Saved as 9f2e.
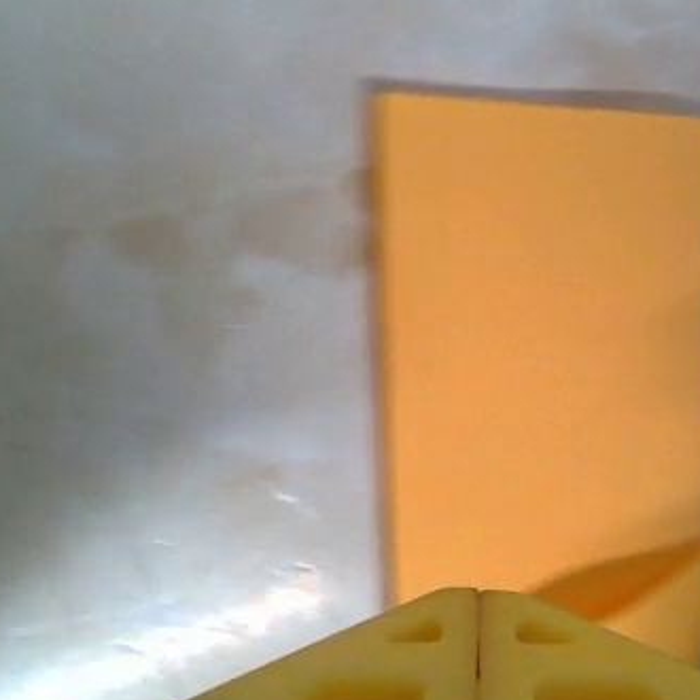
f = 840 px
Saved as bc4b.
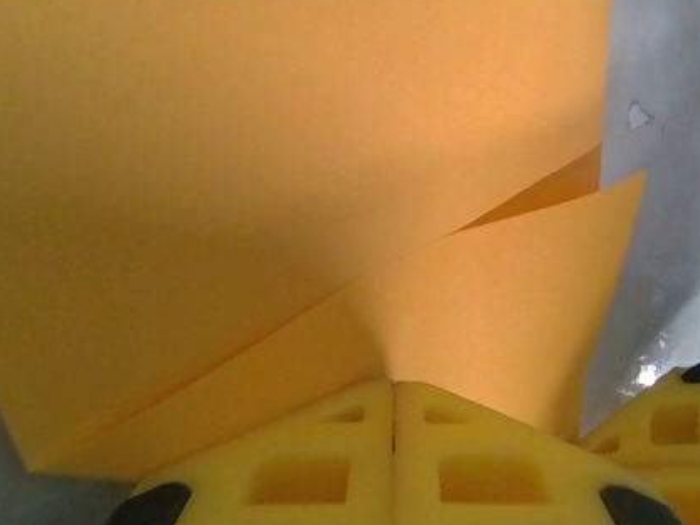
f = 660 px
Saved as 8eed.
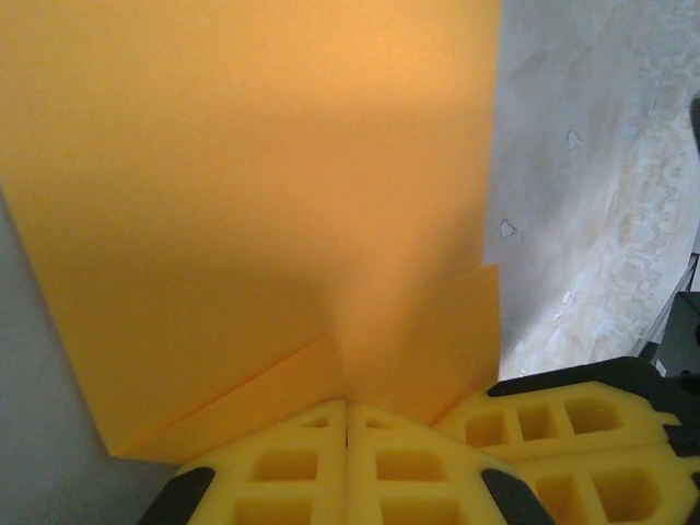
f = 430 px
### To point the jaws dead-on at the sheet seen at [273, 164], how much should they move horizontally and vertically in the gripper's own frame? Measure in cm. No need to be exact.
left by 1 cm, then up by 6 cm

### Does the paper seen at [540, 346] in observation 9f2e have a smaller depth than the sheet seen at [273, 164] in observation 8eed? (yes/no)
no

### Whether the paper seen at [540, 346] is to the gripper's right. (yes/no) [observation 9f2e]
yes

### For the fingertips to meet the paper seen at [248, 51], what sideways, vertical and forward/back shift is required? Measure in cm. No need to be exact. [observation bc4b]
left by 1 cm, then up by 5 cm, then back by 1 cm

